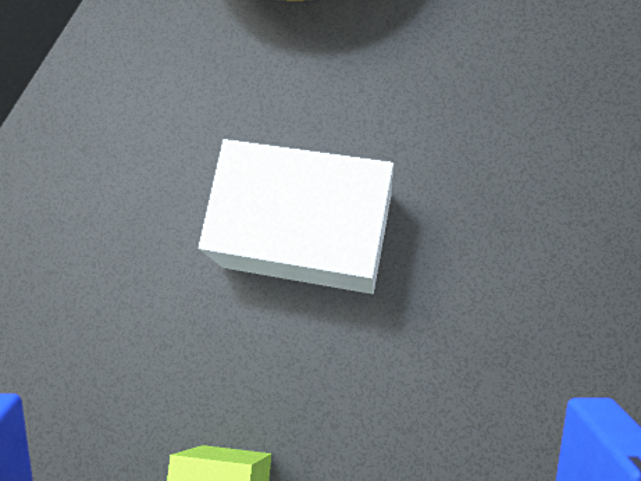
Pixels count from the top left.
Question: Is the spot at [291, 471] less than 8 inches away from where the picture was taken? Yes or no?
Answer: No.

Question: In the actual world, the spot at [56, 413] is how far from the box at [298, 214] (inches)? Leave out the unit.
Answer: 7.8

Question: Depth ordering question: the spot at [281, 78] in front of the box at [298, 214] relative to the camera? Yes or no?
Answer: No.

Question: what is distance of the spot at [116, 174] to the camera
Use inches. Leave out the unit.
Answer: 15.8

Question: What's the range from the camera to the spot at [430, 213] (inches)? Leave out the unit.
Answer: 14.8

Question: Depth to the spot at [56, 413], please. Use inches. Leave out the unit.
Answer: 14.5

